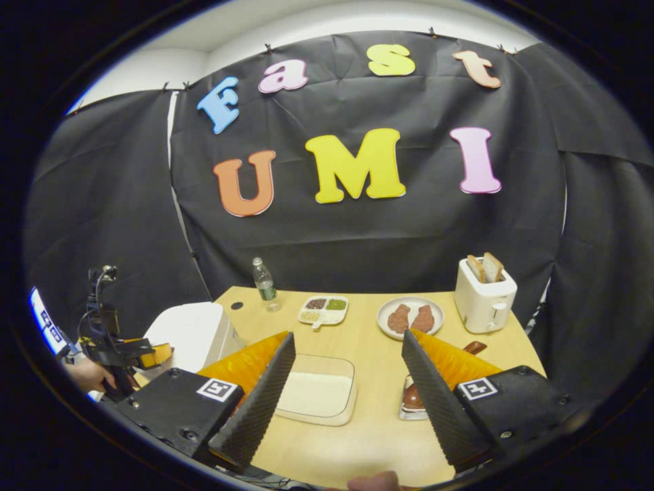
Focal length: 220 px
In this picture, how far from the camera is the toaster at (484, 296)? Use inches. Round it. 17 inches
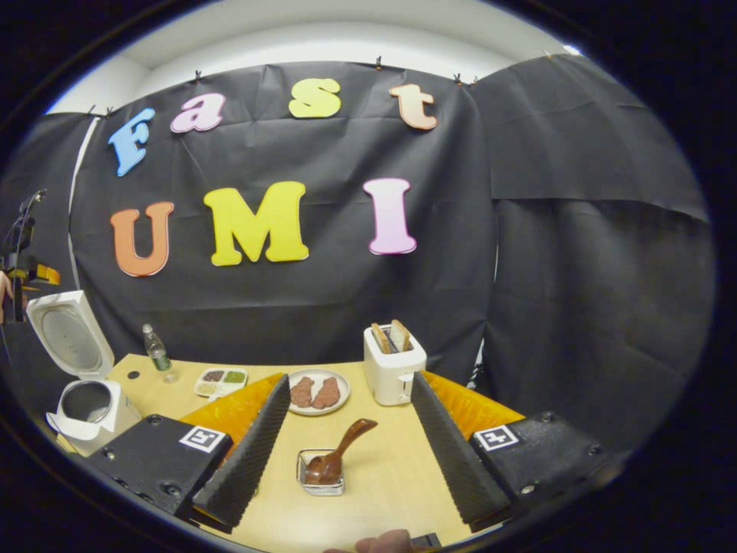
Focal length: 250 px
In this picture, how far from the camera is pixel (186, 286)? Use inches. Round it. 29 inches
